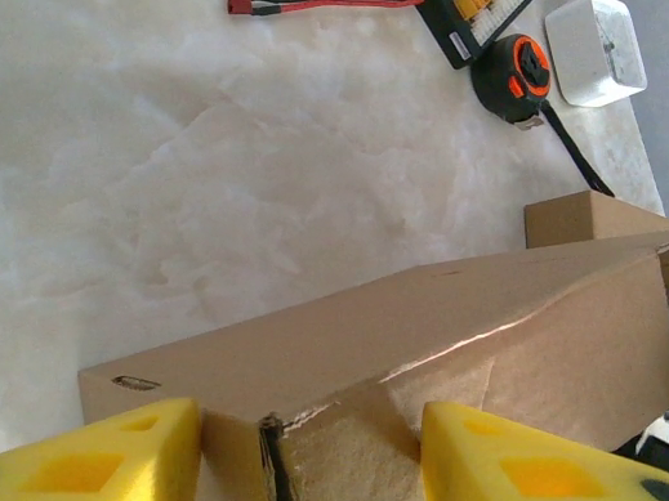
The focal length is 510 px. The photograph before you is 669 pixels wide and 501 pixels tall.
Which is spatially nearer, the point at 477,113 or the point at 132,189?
the point at 132,189

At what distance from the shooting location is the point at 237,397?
98 millimetres

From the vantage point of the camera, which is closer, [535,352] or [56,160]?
[535,352]

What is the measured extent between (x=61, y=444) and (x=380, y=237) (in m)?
0.243

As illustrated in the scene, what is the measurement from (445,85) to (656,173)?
0.392m

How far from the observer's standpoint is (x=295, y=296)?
261 millimetres

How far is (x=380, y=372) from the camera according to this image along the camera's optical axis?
9.5cm

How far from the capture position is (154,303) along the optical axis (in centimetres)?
21.6

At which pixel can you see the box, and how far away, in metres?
(482,316), 0.125 metres

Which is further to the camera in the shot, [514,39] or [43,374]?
[514,39]

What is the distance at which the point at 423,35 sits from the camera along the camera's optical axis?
0.354m

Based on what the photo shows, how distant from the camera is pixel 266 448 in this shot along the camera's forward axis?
7.9cm

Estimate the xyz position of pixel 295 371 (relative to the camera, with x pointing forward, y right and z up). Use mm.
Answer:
(110, -8, -26)

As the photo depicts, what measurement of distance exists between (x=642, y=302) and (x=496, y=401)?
0.072m

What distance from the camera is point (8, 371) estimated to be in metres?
0.181

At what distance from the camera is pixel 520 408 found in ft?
0.383

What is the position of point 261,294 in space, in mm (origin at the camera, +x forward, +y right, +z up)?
(249, -36, -21)

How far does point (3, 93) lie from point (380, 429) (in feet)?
0.645
